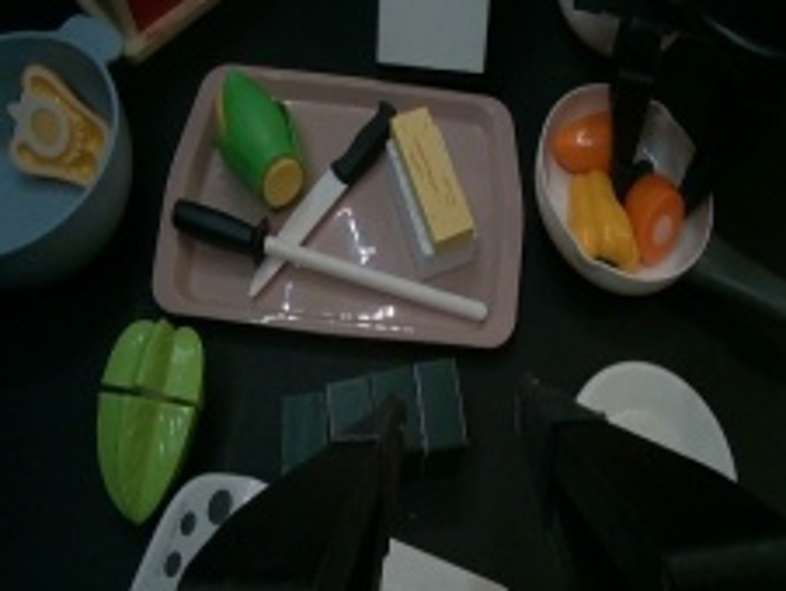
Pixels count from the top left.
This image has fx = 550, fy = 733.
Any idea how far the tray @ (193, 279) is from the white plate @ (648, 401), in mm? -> 269 mm
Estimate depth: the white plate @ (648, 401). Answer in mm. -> 312 mm
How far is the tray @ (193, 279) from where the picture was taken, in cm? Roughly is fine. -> 32 cm
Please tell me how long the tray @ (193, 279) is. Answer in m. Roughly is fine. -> 0.21 m
